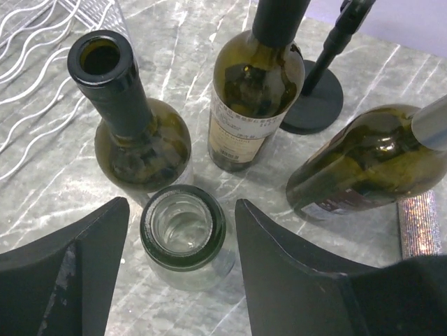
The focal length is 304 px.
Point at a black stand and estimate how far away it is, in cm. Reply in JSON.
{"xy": [312, 98], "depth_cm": 42.7}
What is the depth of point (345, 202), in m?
0.276
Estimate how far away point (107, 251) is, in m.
0.117
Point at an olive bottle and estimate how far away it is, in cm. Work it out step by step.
Position in the image: (372, 161)
Opposite edges: (375, 107), (404, 198)
Size in the image = √((404 − 375)² + (198 − 107)²) = 96 px
True size ≈ 7.3 cm
Depth = focal length × true size ÷ size in the image = 304 × 7.3 ÷ 96 = 23.1 cm
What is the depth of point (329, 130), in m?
0.431
